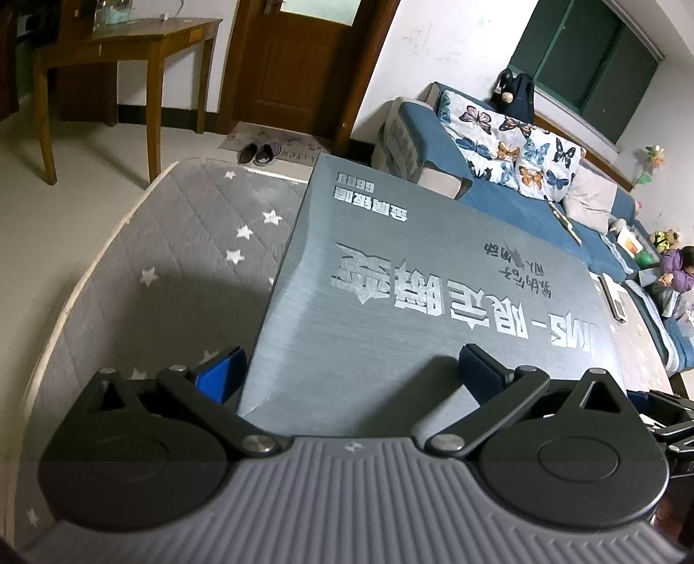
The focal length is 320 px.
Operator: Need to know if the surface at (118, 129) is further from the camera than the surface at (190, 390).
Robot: yes
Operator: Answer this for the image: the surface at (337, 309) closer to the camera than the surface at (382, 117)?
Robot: yes
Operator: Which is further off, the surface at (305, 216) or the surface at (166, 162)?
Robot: the surface at (166, 162)
